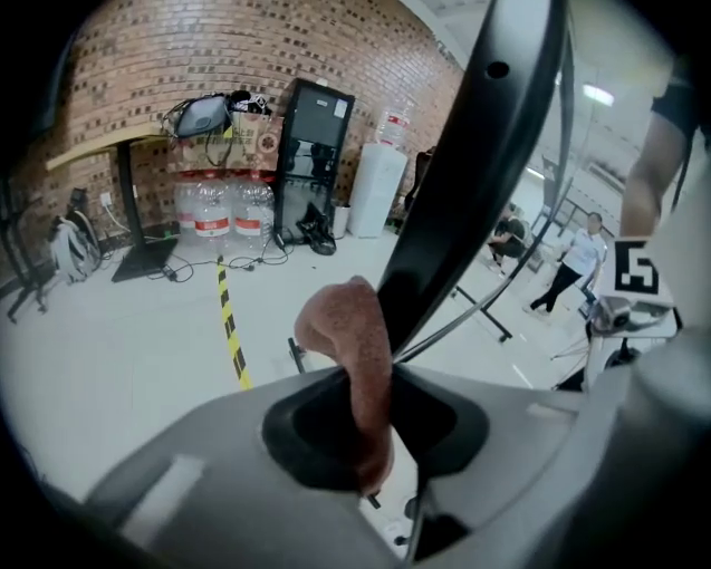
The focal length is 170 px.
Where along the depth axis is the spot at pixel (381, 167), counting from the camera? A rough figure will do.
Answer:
119 cm
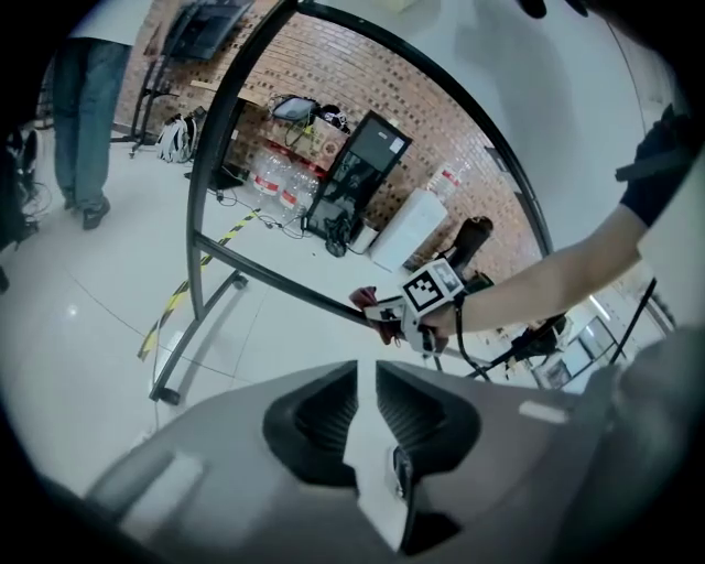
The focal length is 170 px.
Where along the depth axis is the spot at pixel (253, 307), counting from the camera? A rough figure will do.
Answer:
62 cm
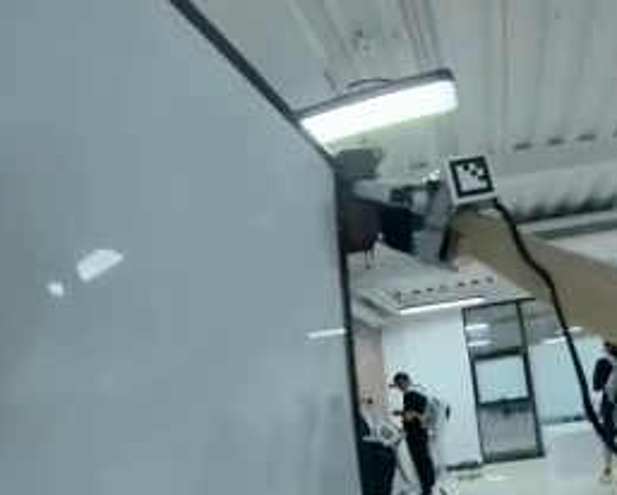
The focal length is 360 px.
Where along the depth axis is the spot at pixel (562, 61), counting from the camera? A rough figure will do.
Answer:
160 cm
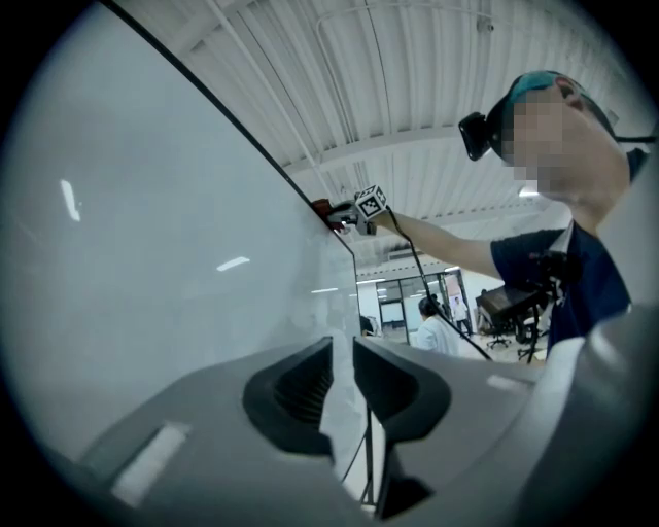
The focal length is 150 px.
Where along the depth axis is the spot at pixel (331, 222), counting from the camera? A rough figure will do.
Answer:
55 cm
